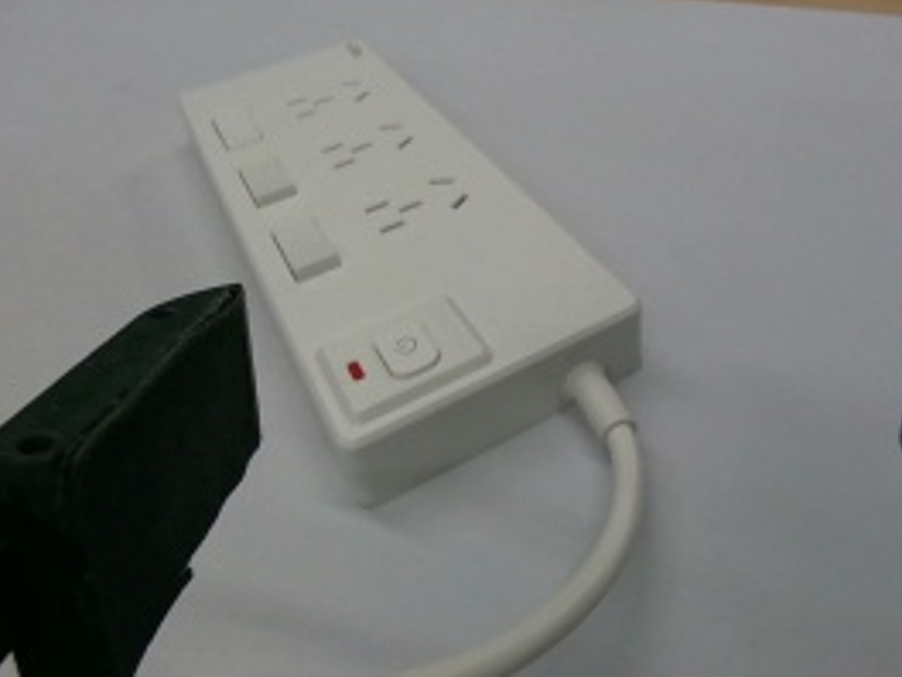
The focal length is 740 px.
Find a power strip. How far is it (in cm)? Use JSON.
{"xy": [445, 302], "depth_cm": 19.9}
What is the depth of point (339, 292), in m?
0.209
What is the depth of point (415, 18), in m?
0.417
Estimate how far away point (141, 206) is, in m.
0.295
